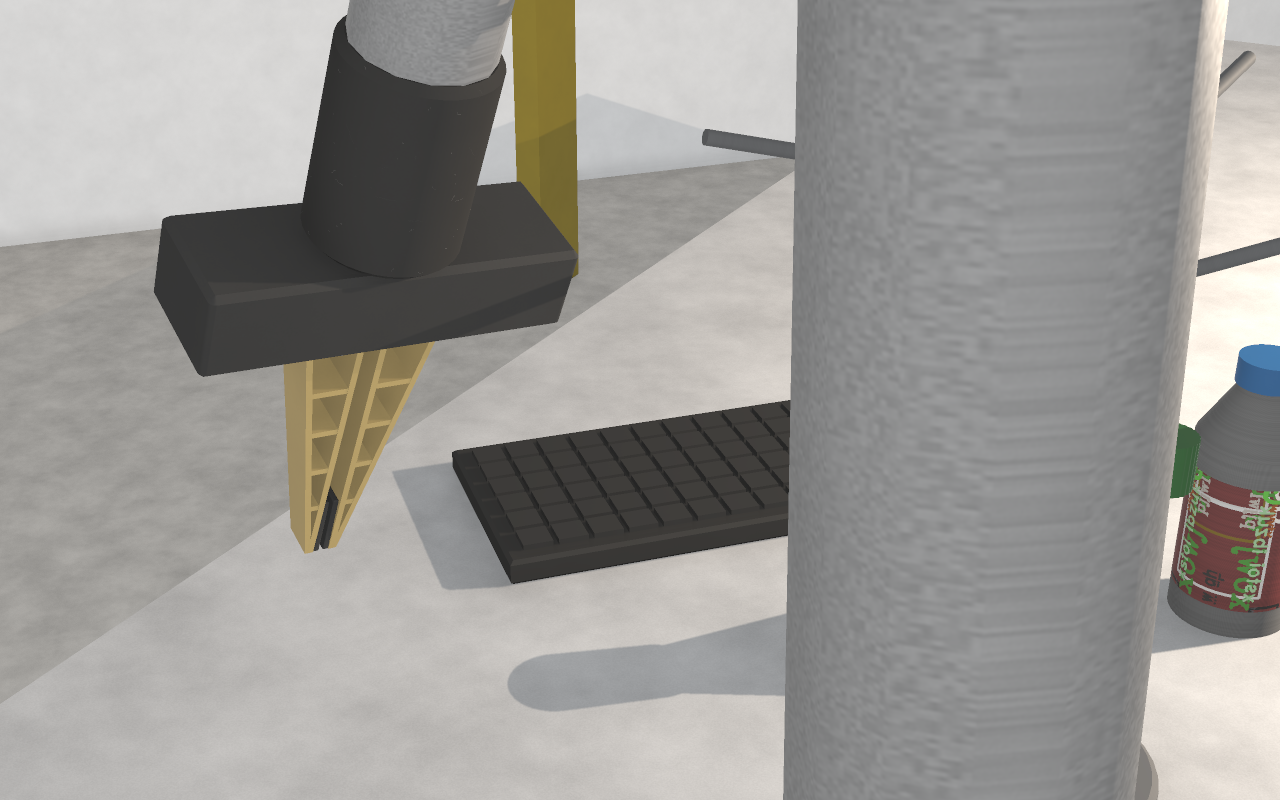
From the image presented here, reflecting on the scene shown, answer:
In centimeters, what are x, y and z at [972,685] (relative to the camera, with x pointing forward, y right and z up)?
(20.8, 4.1, -3.5)

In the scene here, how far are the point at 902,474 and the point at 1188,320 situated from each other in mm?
41

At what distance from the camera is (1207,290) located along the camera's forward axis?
3.976ft

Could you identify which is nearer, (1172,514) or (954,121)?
(954,121)

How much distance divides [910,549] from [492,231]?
1.376 feet

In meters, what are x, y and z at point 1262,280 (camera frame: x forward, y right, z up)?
(1.230, 0.456, 0.088)

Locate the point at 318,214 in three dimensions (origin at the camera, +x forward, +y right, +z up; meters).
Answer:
(0.560, -0.107, 0.062)

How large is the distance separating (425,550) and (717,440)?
184 millimetres

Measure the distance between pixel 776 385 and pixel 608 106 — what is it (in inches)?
94.08

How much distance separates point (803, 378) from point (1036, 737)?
0.177 ft

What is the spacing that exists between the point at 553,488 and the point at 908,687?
0.703m

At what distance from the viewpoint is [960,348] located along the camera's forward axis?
0.192 m

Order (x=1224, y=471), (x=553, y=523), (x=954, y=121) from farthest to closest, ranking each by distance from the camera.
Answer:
(x=553, y=523), (x=1224, y=471), (x=954, y=121)

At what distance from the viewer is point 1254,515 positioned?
2.569 feet

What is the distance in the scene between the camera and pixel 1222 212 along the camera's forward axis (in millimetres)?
1362

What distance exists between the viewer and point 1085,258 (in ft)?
0.613

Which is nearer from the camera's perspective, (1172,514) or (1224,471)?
(1224,471)

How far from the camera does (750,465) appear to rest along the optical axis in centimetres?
93.4

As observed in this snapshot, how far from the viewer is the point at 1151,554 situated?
213 millimetres

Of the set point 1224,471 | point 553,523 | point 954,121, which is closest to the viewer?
point 954,121

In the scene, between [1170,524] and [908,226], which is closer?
[908,226]

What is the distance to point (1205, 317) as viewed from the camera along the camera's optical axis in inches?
45.96

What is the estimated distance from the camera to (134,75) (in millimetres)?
3030
